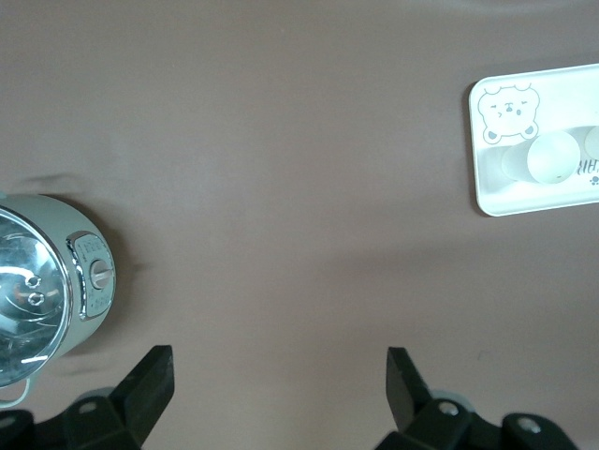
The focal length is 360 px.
Q: How much is the width of the cup at (546, 159)?
A: My estimate is 67 mm.
Q: Work out how far the cup at (546, 159) is from the camera's viewpoint.
A: It's roughly 508 mm from the lens.
